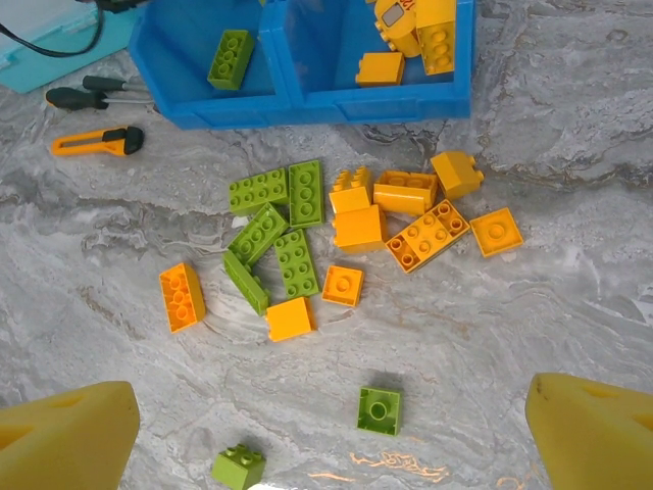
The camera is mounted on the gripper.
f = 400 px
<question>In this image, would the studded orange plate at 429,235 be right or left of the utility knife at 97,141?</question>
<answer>Right</answer>
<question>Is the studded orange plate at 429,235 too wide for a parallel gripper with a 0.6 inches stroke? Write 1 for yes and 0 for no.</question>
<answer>1</answer>
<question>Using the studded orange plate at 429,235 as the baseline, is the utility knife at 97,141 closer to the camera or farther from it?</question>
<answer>Farther</answer>
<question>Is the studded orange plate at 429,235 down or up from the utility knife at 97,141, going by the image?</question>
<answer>Down</answer>
